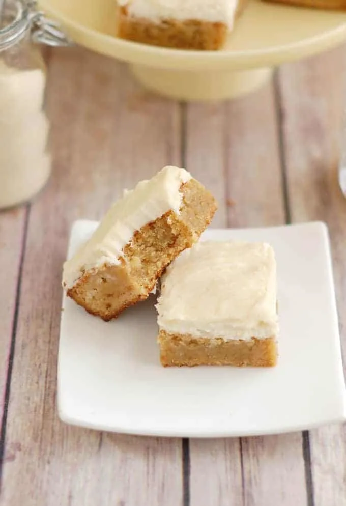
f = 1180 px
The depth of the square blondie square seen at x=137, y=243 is 392 millimeters.
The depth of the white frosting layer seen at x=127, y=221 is 388 millimeters.
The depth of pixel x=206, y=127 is 490 millimeters.
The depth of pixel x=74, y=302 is 404 millimeters.
